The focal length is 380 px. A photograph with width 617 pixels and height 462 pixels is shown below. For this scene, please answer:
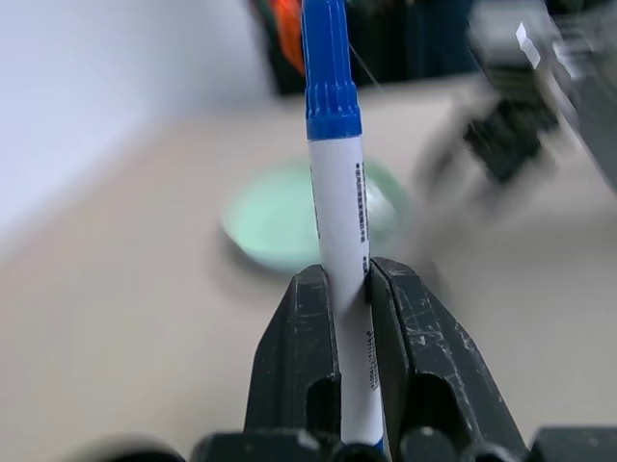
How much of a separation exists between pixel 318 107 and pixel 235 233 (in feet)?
1.042

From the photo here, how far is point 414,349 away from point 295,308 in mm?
23

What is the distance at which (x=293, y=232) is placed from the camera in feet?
1.285

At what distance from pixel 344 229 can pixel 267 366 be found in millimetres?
39

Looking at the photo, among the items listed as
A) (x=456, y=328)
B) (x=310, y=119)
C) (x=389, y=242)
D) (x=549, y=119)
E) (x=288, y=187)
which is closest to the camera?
(x=456, y=328)

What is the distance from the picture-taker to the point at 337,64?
0.282 ft

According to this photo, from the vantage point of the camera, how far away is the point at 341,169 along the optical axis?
0.293 feet

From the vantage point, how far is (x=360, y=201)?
0.302 ft

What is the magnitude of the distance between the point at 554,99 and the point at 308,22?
0.240m

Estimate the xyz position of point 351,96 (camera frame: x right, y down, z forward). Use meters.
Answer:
(0.010, -0.032, 0.088)

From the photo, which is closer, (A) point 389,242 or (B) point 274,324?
(B) point 274,324

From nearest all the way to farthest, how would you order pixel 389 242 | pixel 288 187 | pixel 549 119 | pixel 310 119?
pixel 310 119
pixel 549 119
pixel 389 242
pixel 288 187

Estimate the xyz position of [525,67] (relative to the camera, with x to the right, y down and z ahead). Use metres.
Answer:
(0.142, -0.109, 0.243)

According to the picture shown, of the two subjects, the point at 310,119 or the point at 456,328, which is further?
the point at 310,119

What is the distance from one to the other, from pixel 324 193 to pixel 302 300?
2.7cm

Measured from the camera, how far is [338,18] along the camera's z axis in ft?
0.280

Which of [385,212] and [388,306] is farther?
[385,212]

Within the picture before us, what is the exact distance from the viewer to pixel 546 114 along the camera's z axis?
0.851 feet

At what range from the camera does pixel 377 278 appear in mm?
88

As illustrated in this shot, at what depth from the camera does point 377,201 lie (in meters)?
0.404

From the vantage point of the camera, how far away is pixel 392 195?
0.401 meters

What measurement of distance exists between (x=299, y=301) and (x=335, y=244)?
0.021 m

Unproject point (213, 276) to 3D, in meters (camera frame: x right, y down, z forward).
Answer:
(-0.092, 0.042, 0.372)
